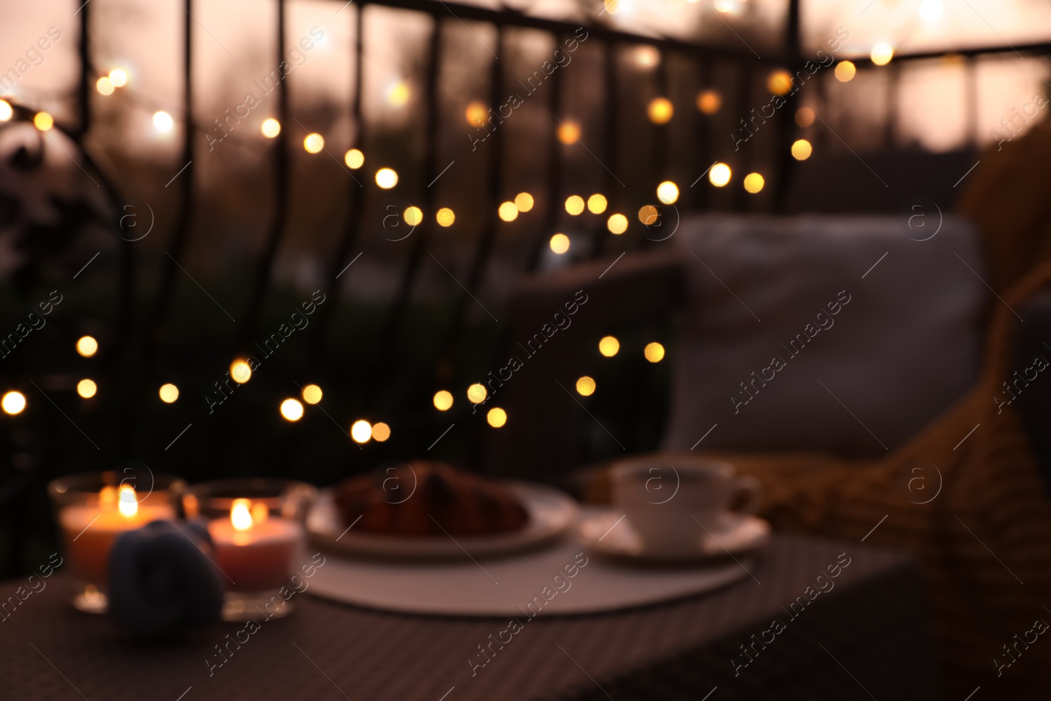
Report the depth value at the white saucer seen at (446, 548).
approximately 114.0 cm

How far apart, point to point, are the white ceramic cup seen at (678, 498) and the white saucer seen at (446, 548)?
approximately 18.5 cm

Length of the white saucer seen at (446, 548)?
approximately 21.1 cm

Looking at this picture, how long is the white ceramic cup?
approximately 11.6 cm

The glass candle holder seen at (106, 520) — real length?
approximately 11.3 cm

